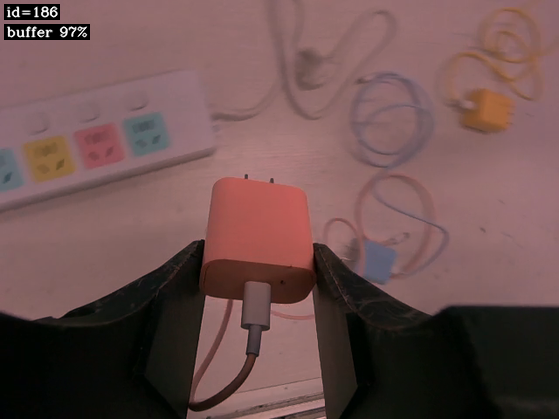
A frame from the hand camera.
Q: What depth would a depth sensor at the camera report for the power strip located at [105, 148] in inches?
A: approximately 11.9 inches
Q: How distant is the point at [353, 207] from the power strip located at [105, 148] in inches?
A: approximately 10.3 inches
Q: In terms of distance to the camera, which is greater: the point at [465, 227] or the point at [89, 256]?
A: the point at [465, 227]
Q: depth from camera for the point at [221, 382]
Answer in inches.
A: approximately 14.5 inches
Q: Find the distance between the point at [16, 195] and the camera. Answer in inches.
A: approximately 11.4 inches
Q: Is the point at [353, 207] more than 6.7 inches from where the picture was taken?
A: yes
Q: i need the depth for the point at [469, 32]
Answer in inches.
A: approximately 16.5 inches
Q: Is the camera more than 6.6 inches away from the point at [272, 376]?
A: yes
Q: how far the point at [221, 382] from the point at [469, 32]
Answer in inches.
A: approximately 20.0 inches
